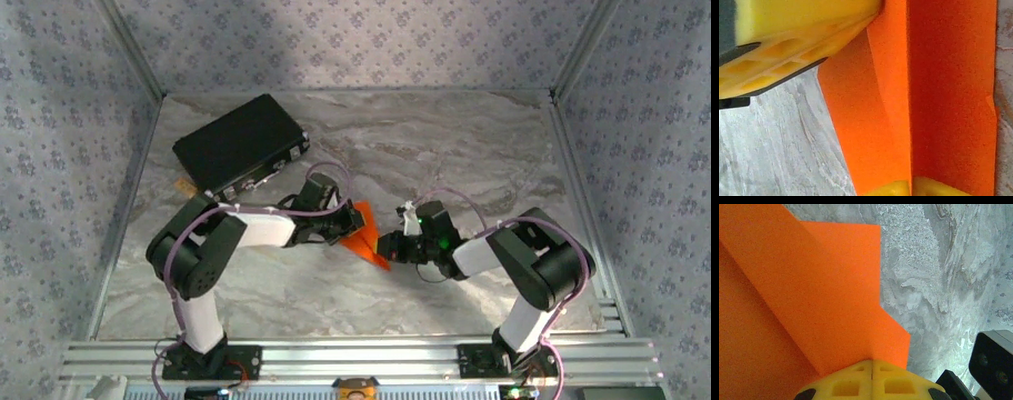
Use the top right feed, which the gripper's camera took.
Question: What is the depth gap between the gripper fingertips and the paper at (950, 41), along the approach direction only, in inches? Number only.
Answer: 0.7

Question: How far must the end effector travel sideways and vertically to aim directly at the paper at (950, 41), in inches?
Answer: 0.4 right; 1.6 up

